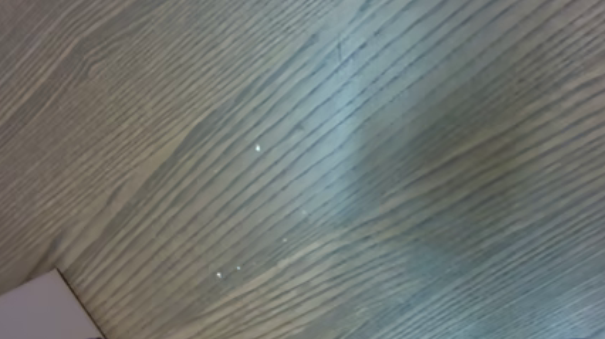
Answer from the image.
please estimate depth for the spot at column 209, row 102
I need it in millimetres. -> About 345 millimetres.
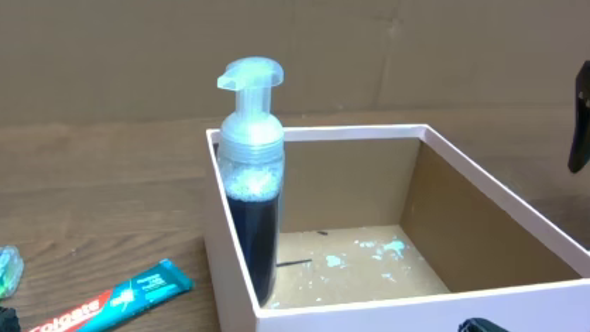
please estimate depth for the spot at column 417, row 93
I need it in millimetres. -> About 720 millimetres.
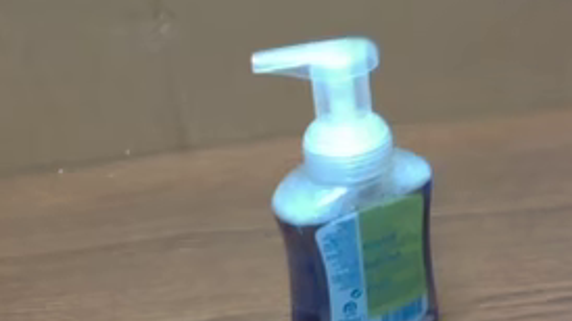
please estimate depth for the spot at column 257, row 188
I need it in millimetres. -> About 557 millimetres.
